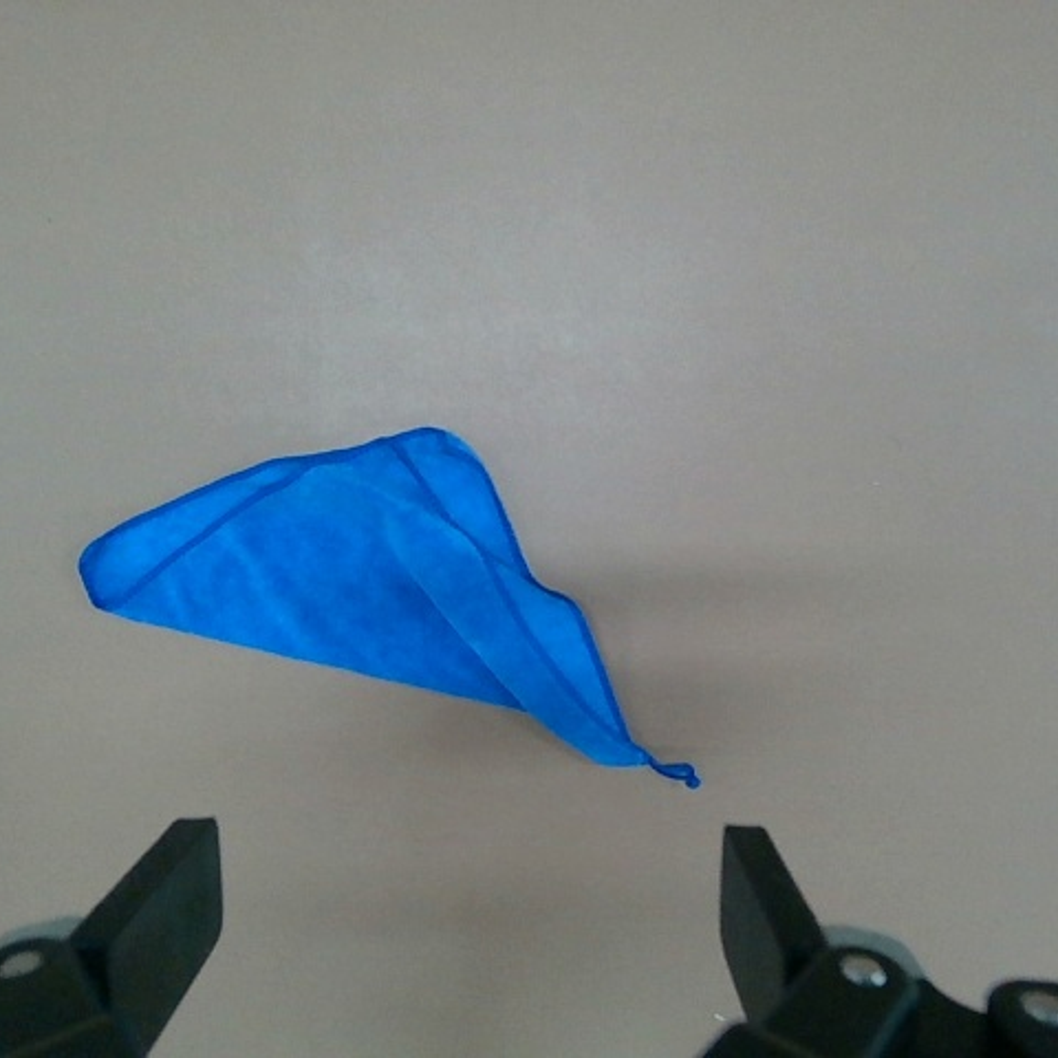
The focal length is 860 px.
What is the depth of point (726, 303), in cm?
54.0
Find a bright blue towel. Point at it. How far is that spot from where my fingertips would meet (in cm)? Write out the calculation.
Where the fingertips would meet: pixel (478, 843), depth ≈ 16.4 cm
Bright blue towel: pixel (369, 560), depth ≈ 54.4 cm
Forward = object depth - fingertip depth = 54.4 - 16.4 = 38.0 cm
Right of the fingertips ≈ -9.4 cm
Down from the fingertips ≈ -4.2 cm
Total distance = √(forward² + right² + down²) = √(38.0² + (-9.4)² + (-4.2)²) = 39.4 cm
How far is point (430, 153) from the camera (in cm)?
52.6
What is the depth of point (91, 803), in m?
0.567
